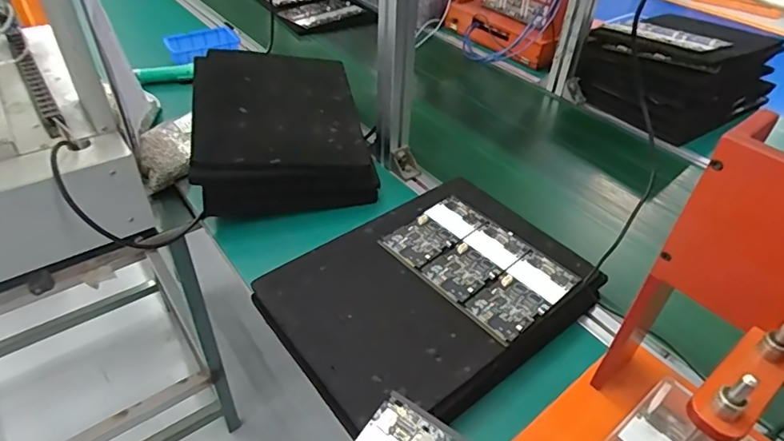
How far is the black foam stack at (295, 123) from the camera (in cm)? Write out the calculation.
Edge pixels: (187, 174), (378, 175)
Real span ≈ 31.7 cm
Span in pixels = sqrt((378 - 187)^2 + (175 - 174)^2) = 191 px
Focal length ≈ 500 px
Depth = focal length * real span / span in pixels = 500 * 31.7 / 191 = 83.0 cm
